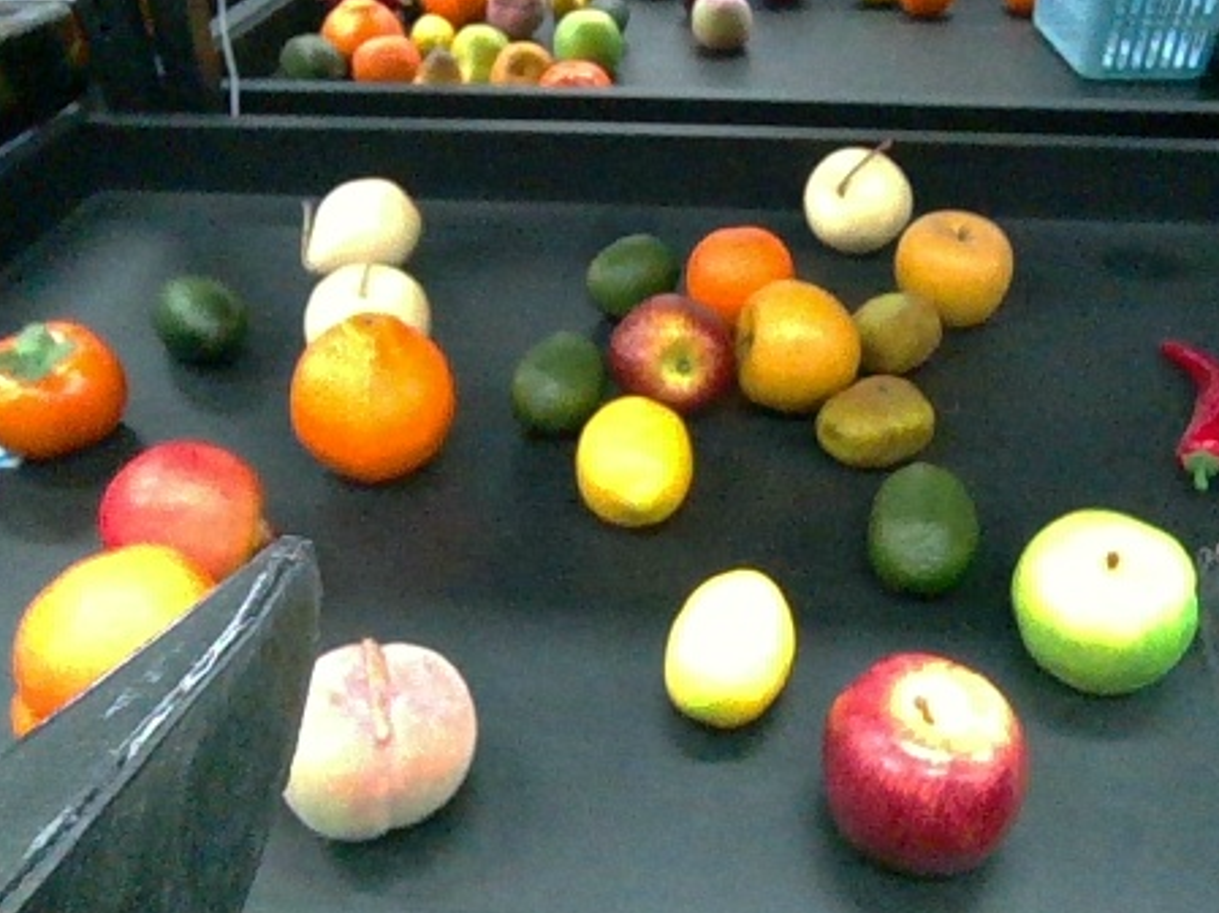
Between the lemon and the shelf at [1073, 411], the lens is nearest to the lemon.
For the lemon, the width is six centimetres.
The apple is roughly eight centimetres across.
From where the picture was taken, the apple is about forty-two centimetres away.
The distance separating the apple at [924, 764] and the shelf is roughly thirty-eight centimetres.
